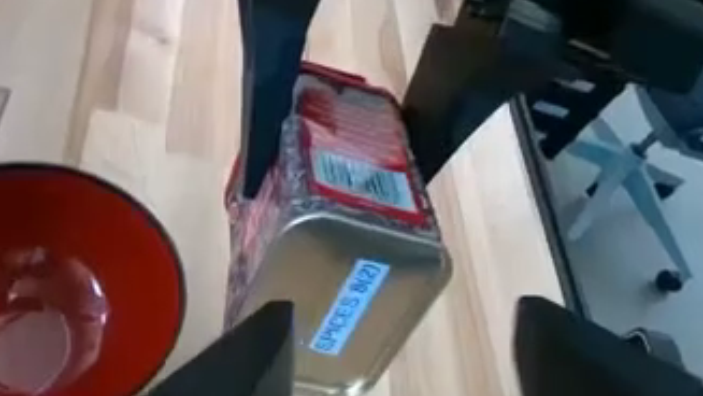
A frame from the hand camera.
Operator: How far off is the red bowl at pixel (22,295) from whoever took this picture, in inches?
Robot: 11.3 in
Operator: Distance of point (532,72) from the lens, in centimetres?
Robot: 20.2 cm
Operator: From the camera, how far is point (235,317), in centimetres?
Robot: 19.2 cm
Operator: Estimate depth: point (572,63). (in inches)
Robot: 8.0 in
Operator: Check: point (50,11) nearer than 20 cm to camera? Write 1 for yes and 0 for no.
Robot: 0
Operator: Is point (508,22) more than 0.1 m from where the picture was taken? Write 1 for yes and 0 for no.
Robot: 1
